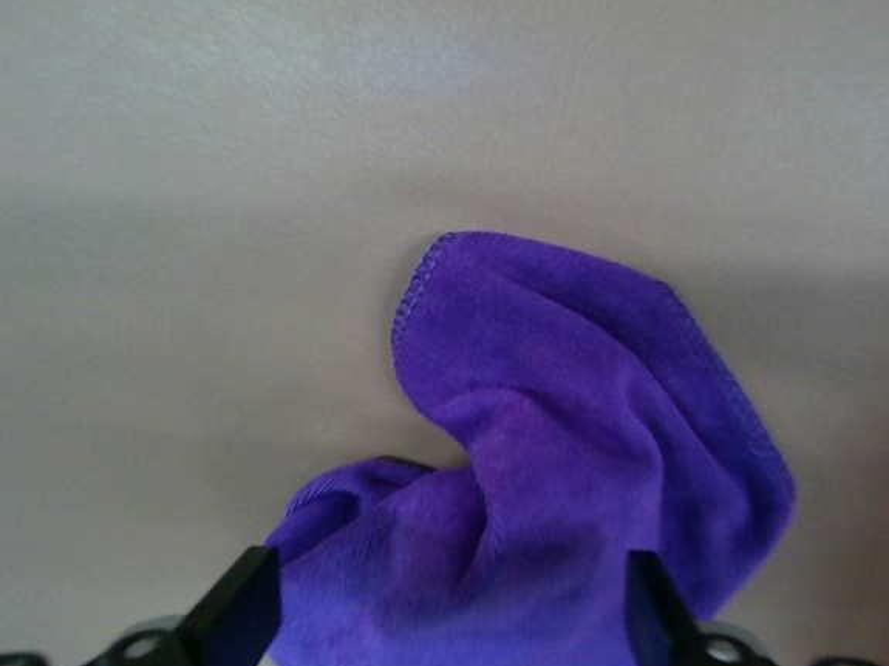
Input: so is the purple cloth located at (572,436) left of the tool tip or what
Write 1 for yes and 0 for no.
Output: 0
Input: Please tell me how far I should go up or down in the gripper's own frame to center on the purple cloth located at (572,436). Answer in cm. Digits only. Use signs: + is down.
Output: -3.2
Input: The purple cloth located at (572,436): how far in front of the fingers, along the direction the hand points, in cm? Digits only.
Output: 1.2
